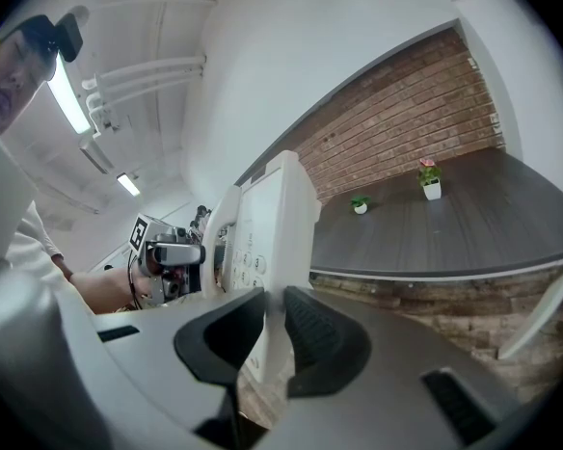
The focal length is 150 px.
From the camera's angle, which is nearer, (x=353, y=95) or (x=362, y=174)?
(x=353, y=95)

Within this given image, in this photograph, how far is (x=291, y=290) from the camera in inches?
3.93

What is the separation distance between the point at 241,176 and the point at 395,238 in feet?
6.023

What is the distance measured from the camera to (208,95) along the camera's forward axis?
125.3 cm

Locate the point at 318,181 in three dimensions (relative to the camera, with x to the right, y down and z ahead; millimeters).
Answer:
(339, -391, 1266)

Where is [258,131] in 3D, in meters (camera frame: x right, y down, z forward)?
(-0.203, -0.859, 1.178)

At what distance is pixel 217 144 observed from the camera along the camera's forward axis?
1712 mm

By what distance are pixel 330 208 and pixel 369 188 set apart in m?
0.311

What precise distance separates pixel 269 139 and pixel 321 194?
691 mm

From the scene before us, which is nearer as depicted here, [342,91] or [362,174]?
[342,91]

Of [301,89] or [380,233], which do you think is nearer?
[380,233]

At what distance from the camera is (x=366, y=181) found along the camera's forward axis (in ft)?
3.208

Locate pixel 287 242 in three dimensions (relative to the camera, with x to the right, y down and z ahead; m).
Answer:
(0.005, 0.014, 0.116)

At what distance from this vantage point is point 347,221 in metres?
0.718

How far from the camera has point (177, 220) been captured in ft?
12.573

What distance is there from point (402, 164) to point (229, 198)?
1.081 m

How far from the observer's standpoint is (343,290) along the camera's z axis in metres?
1.242

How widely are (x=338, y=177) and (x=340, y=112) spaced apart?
49.8 centimetres

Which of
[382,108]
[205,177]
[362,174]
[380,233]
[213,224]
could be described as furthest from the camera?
[205,177]

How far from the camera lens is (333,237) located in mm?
670

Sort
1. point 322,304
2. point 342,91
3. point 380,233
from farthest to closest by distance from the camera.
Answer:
1. point 342,91
2. point 380,233
3. point 322,304

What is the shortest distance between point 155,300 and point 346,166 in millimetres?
1238

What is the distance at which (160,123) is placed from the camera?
66.69 inches
